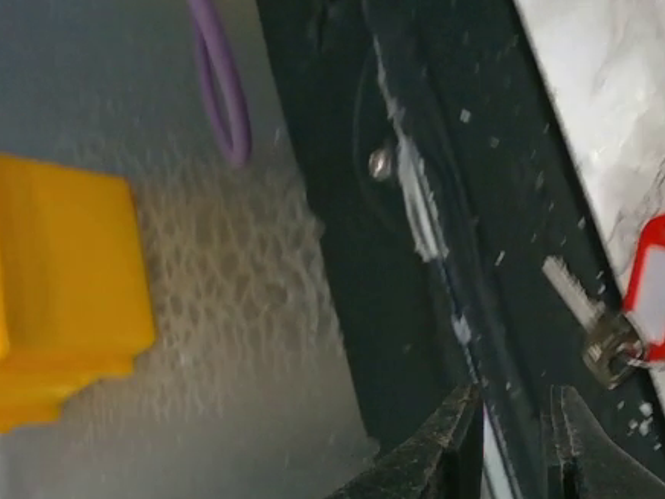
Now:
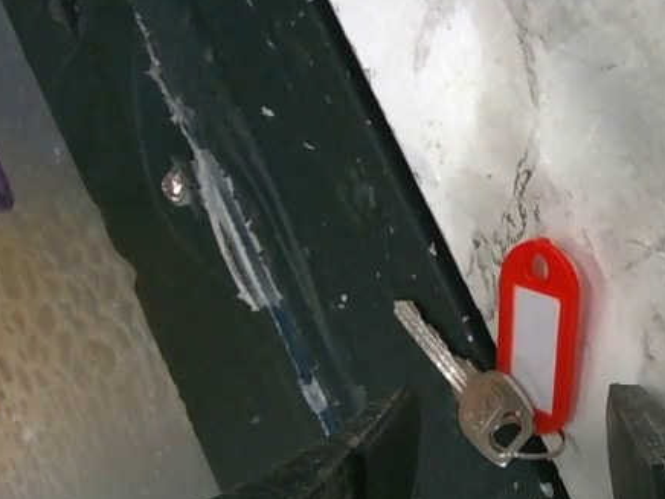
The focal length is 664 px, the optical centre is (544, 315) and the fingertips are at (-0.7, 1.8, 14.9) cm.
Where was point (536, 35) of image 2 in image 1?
out of view
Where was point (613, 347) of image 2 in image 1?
out of view
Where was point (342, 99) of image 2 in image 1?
[528, 110]
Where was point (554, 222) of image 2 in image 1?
out of view
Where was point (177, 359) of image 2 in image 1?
[345, 297]
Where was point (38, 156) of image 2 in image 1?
[262, 135]
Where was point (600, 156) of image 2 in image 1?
out of view
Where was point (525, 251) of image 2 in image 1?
[660, 221]
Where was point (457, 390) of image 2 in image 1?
[584, 327]
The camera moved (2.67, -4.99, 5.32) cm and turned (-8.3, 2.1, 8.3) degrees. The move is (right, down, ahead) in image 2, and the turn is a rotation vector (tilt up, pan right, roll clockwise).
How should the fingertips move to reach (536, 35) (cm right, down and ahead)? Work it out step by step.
Match in image 1: out of view, so can't triangulate
Estimated depth ≈ 14.9 cm
Right of the camera = (x - centre x) * depth / focal length = (536 - 544) * 14.9 / 664 = -0.2 cm
Down from the camera = (y - centre y) * depth / focal length = (35 - 315) * 14.9 / 664 = -6.3 cm
Offset = (right, down, depth) - fingertips = (-0.2, -6.3, 14.9) - (-0.7, 1.8, 14.9) = (0.5, -8.1, 0.0) cm
Would closing now pinch that exact spot? no
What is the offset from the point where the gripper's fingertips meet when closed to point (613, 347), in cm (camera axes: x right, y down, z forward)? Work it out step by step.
Match in image 1: out of view, so can't triangulate
Estimated depth ≈ 15.2 cm
Right of the camera = (x - centre x) * depth / focal length = (613 - 544) * 15.2 / 664 = 1.6 cm
Down from the camera = (y - centre y) * depth / focal length = (347 - 315) * 15.2 / 664 = 0.7 cm
Offset = (right, down, depth) - fingertips = (1.6, 0.7, 15.2) - (-0.7, 1.8, 14.9) = (2.3, -1.1, 0.3) cm
Would closing now pinch that exact spot? maybe
